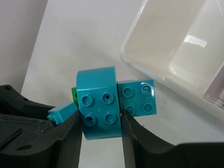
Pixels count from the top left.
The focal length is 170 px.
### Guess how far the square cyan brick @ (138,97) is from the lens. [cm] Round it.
The square cyan brick @ (138,97) sits about 15 centimeters away.

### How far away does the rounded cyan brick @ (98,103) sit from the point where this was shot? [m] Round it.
0.13 meters from the camera.

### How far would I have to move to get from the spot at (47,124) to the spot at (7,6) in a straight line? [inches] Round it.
21 inches or so.

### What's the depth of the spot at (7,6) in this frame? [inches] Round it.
Approximately 21 inches.

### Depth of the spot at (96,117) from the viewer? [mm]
Around 134 millimeters.

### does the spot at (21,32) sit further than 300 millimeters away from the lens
yes

